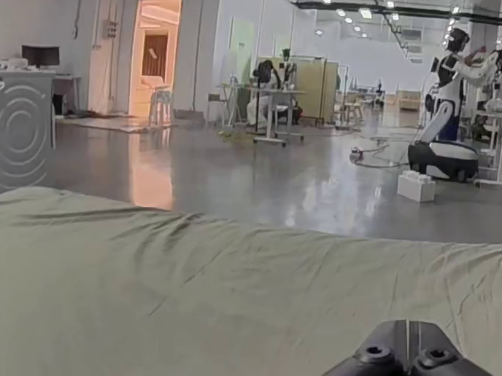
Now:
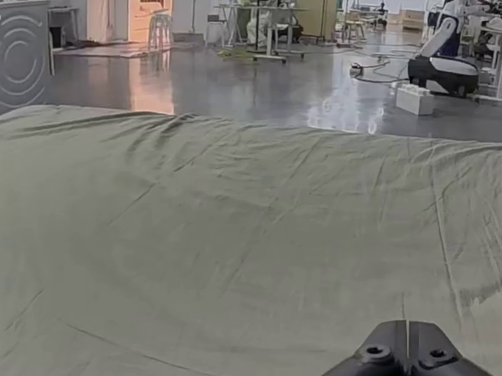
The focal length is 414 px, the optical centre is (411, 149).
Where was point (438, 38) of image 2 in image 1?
[437, 123]
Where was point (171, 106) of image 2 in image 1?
[170, 187]
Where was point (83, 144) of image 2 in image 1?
[89, 242]
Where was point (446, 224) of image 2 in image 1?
[467, 344]
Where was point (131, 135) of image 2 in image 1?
[139, 234]
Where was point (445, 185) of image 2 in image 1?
[461, 298]
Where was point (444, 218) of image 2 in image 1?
[464, 337]
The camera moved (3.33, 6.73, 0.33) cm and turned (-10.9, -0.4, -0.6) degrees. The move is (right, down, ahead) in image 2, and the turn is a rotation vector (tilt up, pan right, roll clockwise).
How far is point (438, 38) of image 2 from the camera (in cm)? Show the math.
Same point in image 1: (437, 123)
Lens distortion: small
Without the rotation = (437, 123) rotated by (10.9, 0.4, 0.6) degrees = (441, 42)
Shift in y = 42 - 38 = 4 px, too small to triangulate
Depth ≈ 405.7 cm
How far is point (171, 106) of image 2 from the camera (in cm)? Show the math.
Same point in image 1: (170, 187)
Lens distortion: too large to triangulate
Depth ≈ 310.9 cm
